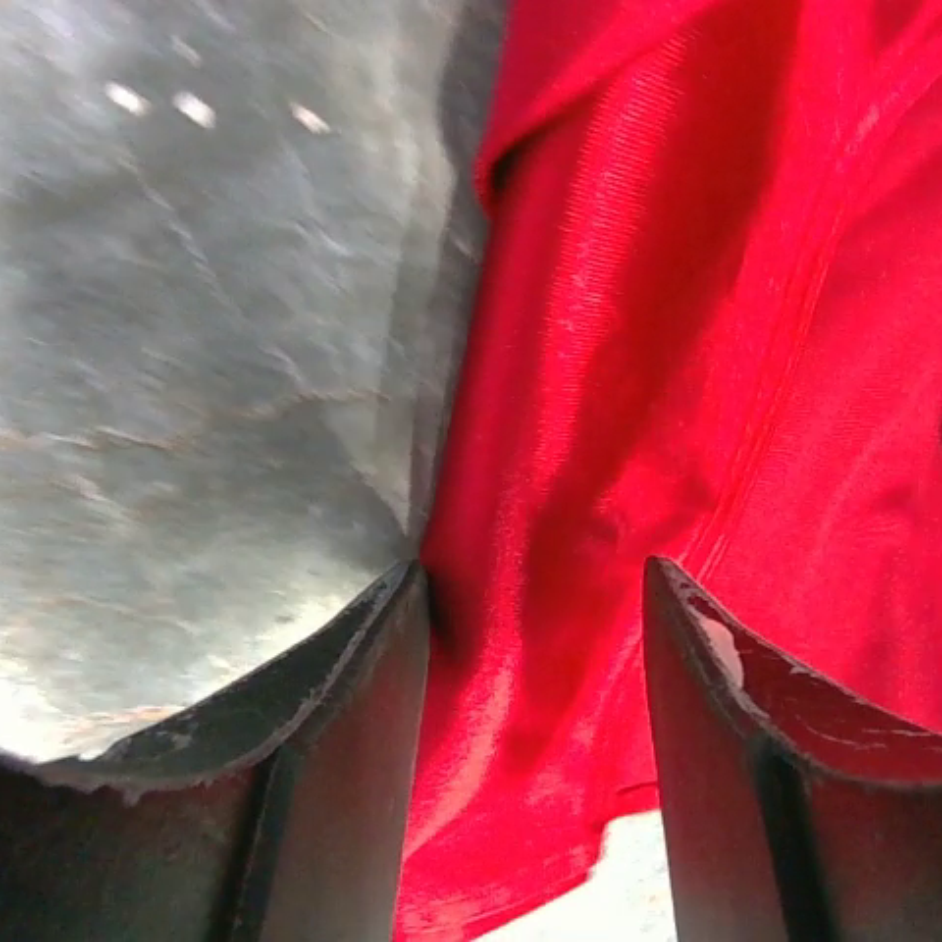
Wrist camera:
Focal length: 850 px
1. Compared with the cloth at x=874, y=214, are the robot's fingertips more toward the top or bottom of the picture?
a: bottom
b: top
a
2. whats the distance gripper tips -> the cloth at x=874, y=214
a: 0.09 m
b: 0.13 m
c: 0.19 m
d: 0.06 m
a
